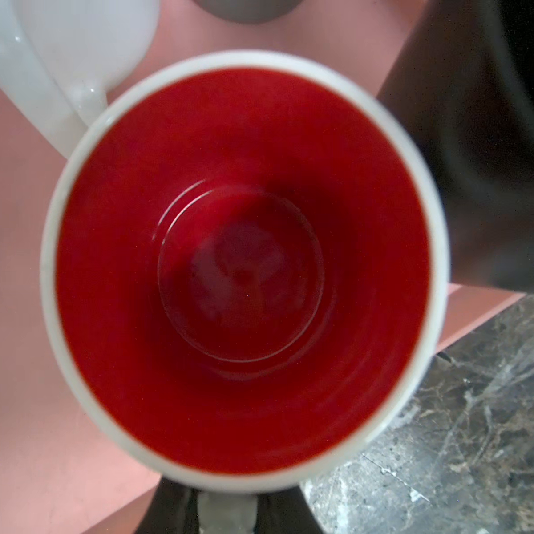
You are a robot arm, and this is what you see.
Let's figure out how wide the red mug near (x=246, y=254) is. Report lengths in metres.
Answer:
0.084 metres
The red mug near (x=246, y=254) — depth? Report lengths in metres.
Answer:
0.128 metres
